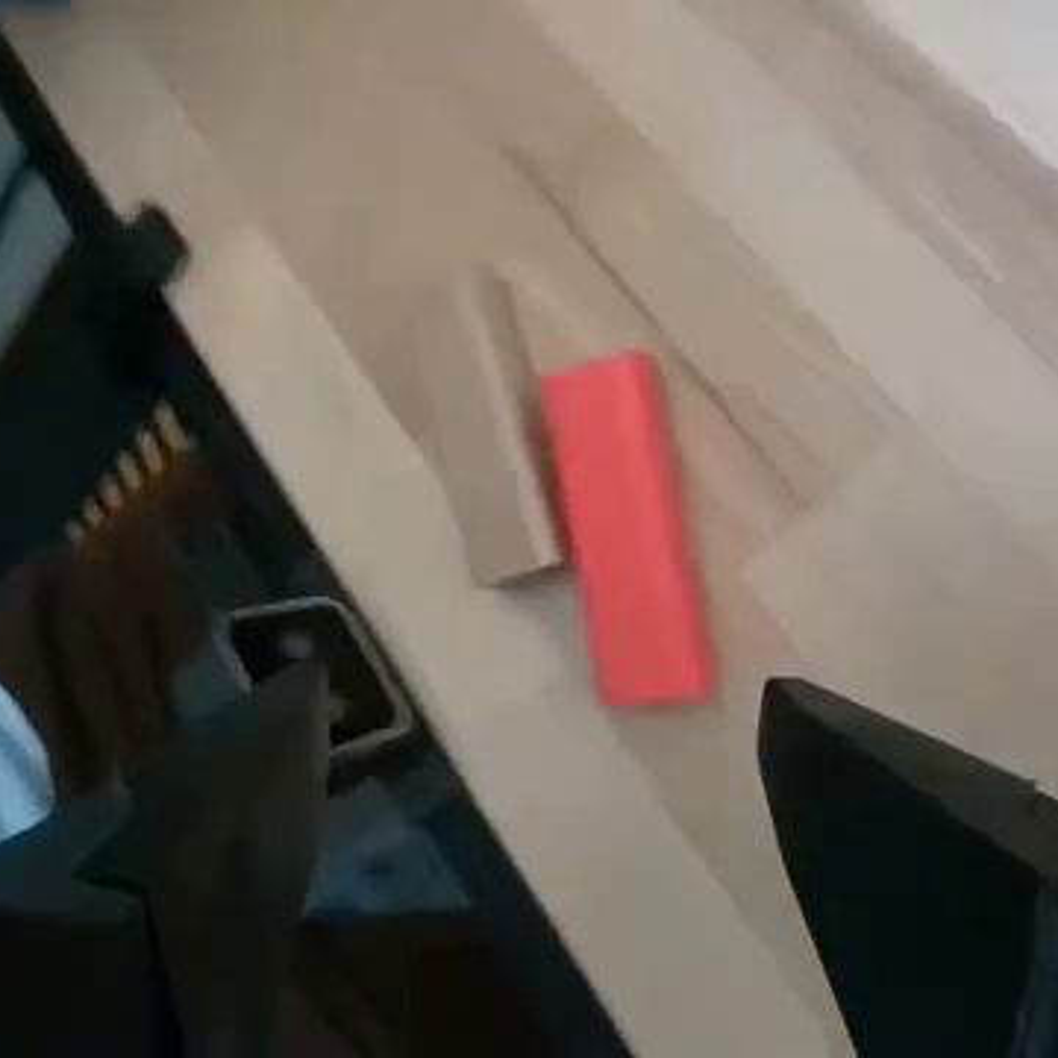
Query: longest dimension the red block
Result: 77 mm
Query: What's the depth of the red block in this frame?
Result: 210 mm
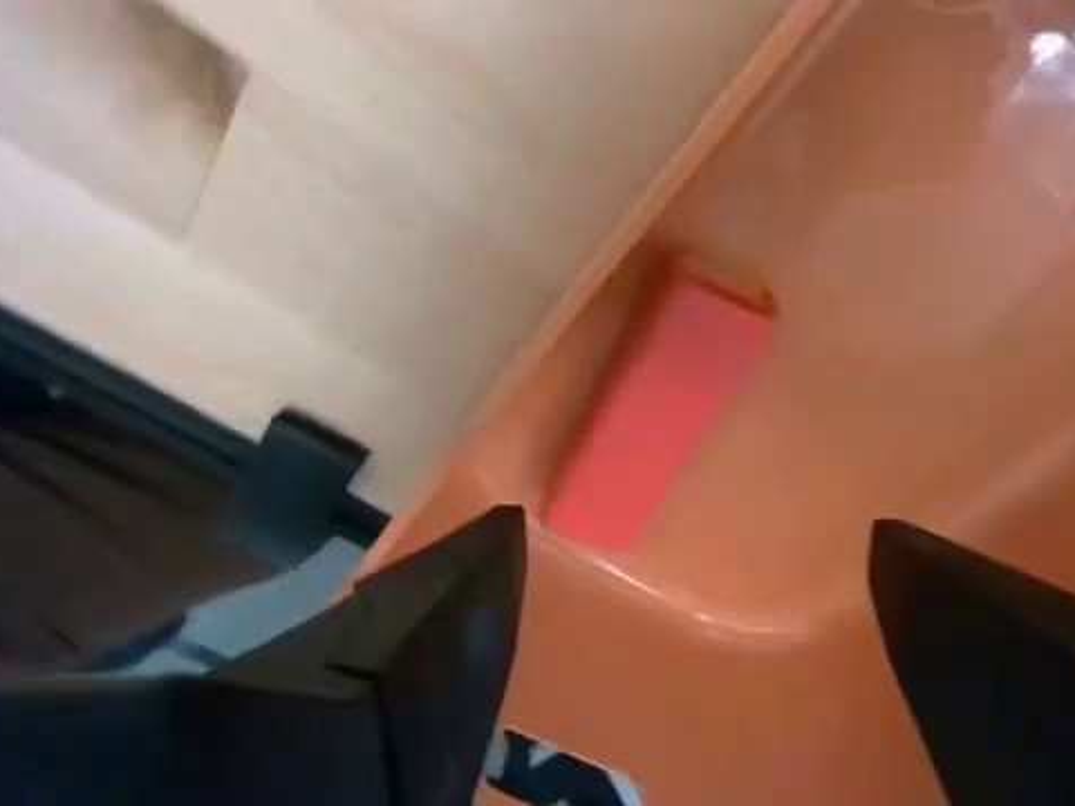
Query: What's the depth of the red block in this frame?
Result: 159 mm
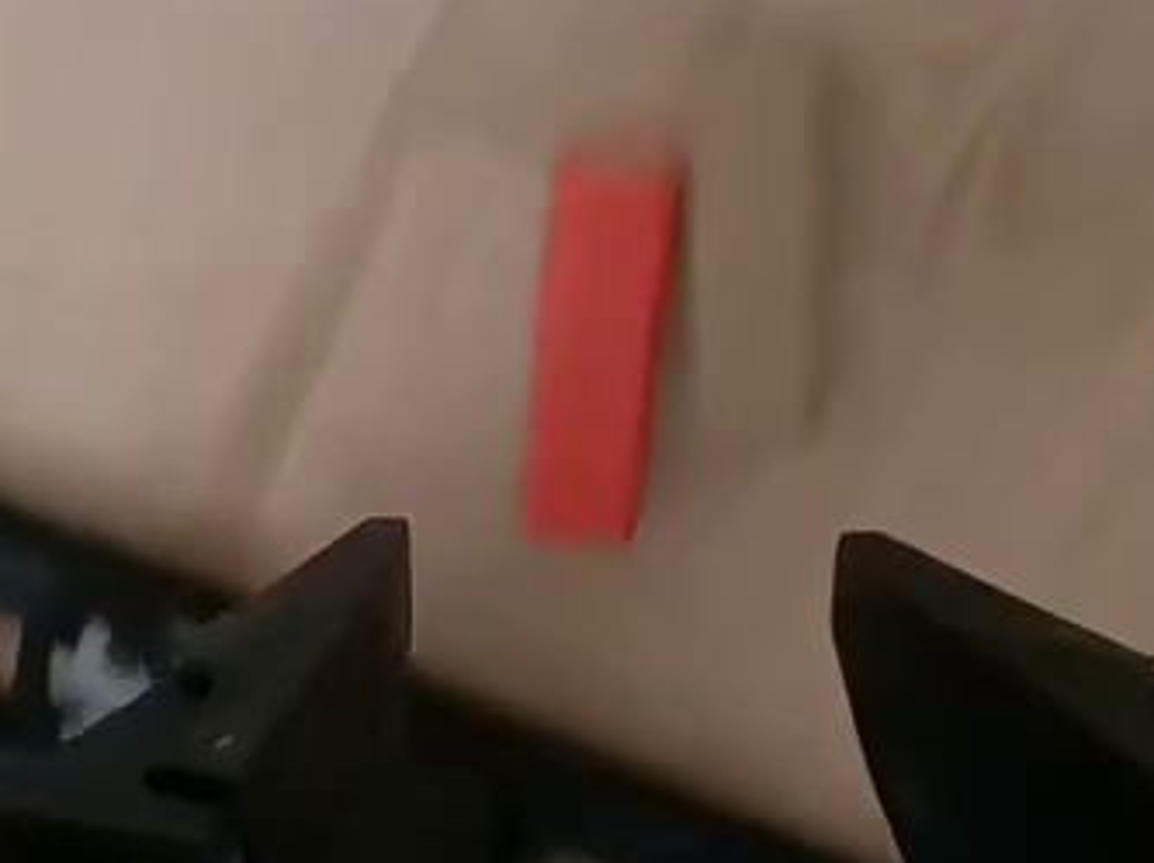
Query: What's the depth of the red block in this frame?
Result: 209 mm
